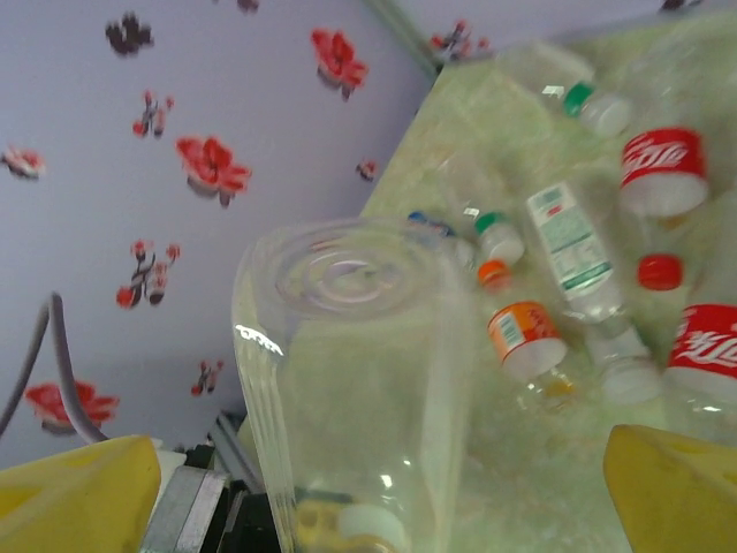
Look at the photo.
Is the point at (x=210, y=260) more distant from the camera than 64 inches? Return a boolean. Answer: false
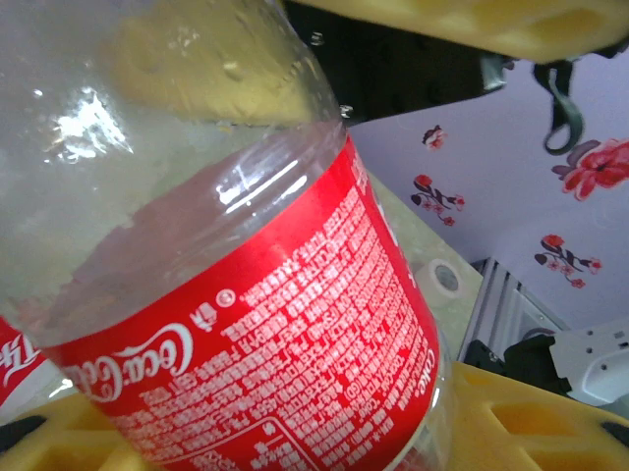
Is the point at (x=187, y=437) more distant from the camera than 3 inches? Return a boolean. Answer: false
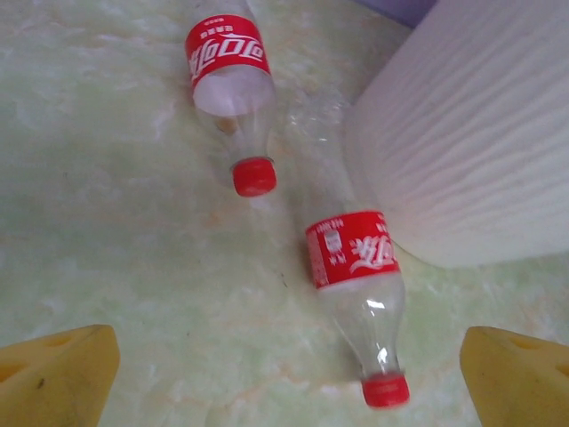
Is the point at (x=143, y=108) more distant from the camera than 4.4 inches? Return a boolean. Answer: true
